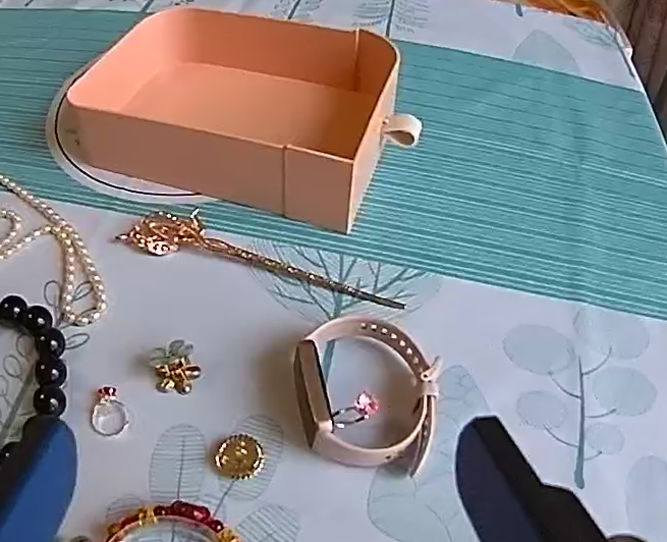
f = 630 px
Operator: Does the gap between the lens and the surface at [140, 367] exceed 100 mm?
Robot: yes
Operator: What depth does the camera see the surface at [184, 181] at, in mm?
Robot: around 340 mm
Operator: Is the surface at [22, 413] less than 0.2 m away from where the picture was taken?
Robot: no
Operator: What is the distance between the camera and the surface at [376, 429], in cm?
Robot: around 25.9 cm
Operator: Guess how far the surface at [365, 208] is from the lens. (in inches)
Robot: around 13.5 in
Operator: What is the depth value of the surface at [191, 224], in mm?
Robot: around 320 mm
